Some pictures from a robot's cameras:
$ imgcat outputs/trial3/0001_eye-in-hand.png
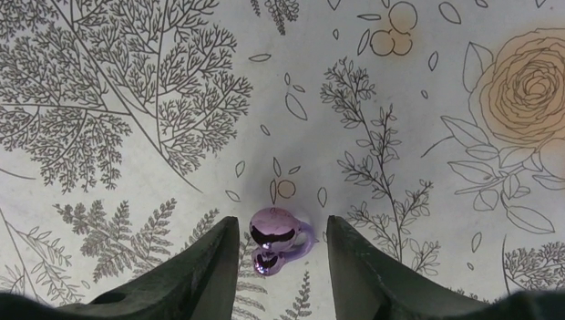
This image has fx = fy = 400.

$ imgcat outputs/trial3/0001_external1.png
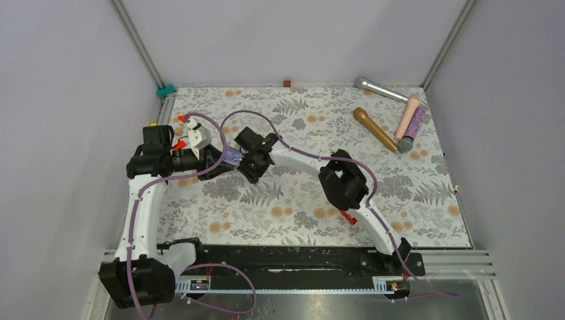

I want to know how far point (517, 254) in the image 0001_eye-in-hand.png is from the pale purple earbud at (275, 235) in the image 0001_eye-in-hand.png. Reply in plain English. As the crow flies, point (517, 254) in the image 0001_eye-in-hand.png to the pale purple earbud at (275, 235) in the image 0001_eye-in-hand.png is 3.8in.
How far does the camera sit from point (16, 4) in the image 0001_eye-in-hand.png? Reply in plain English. The range from the camera to point (16, 4) in the image 0001_eye-in-hand.png is 5.5in.
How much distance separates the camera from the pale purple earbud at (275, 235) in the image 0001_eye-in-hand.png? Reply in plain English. The camera sees the pale purple earbud at (275, 235) in the image 0001_eye-in-hand.png at a depth of 6.1in.
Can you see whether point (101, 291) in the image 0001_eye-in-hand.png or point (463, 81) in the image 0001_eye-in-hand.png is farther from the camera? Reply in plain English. Between point (101, 291) in the image 0001_eye-in-hand.png and point (463, 81) in the image 0001_eye-in-hand.png, the more distant from the lens is point (101, 291) in the image 0001_eye-in-hand.png.
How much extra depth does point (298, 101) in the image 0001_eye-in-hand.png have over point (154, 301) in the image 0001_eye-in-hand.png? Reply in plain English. Point (298, 101) in the image 0001_eye-in-hand.png is more remote from the camera than point (154, 301) in the image 0001_eye-in-hand.png by 2.8in.
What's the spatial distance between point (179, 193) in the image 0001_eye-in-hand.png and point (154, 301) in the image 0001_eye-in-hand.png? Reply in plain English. The direct distance between point (179, 193) in the image 0001_eye-in-hand.png and point (154, 301) in the image 0001_eye-in-hand.png works out to 3.6in.
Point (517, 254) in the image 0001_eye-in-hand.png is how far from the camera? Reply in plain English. From the lens, point (517, 254) in the image 0001_eye-in-hand.png is about 6.0in away.
